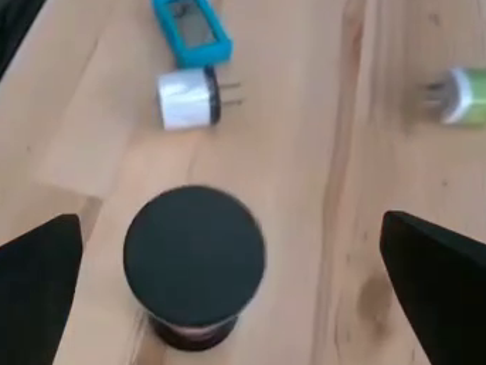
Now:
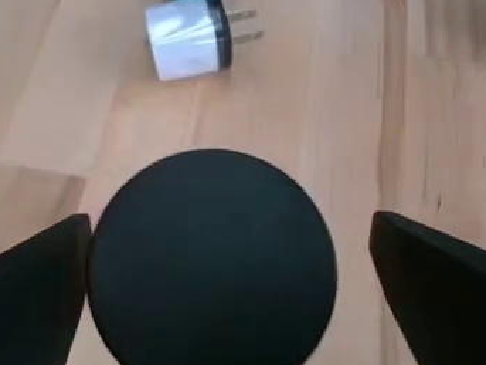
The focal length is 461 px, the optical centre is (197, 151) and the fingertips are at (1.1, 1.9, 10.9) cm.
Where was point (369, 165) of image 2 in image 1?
[316, 204]
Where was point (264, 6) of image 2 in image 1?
[247, 78]
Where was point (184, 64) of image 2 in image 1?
[185, 118]
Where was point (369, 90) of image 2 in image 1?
[322, 148]
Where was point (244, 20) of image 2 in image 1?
[231, 89]
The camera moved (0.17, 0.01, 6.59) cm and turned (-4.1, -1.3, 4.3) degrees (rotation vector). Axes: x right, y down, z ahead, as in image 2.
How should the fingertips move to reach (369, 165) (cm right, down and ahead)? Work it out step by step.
In image 1: (316, 204)
Lens distortion: small
With the camera's turn undone = (316, 204) rotated by (4.1, 1.3, -4.3) degrees = (329, 162)
Disparity in x = 329 - 369 = -40 px
Pixels from centre = 329 - 197 = 132 px
Depth = (focal length * move right - pixels from centre * move ahead) / disparity = (461 * 0.17 - 132 * 6.59) / (-40) = (78.37 - 869.88) / (-40) = -791.51 / (-40) = 19.8 cm
Right of the camera = (x - centre x) * depth / focal length = (369 - 197) * 19.8 / 461 = 7.4 cm
Down from the camera = (y - centre y) * depth / focal length = (165 - 151) * 19.8 / 461 = 0.6 cm
Offset = (right, down, depth) - fingertips = (7.4, 0.6, 19.8) - (1.1, 1.9, 10.9) = (6.3, -1.3, 8.9) cm
Between the fingers? no
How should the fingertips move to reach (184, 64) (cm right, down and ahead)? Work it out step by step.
In image 1: (185, 118)
Lens distortion: small
With the camera's turn undone = (185, 118) rotated by (4.1, 1.3, -4.3) degrees = (192, 85)
Disparity in y = 85 - 64 = 21 px
Pixels from centre = 85 - 151 = -66 px
Depth = (focal length * move down - pixels from centre * move ahead) / disparity = (461 * 0.01 - (-66) * 6.59) / 21 = (4.61 - (-434.94)) / 21 = 439.55 / 21 = 20.9 cm
Right of the camera = (x - centre x) * depth / focal length = (184 - 197) * 20.9 / 461 = -0.6 cm
Down from the camera = (y - centre y) * depth / focal length = (64 - 151) * 20.9 / 461 = -3.9 cm
Offset = (right, down, depth) - fingertips = (-0.6, -3.9, 20.9) - (1.1, 1.9, 10.9) = (-1.7, -5.8, 10.0) cm
Between the fingers? no
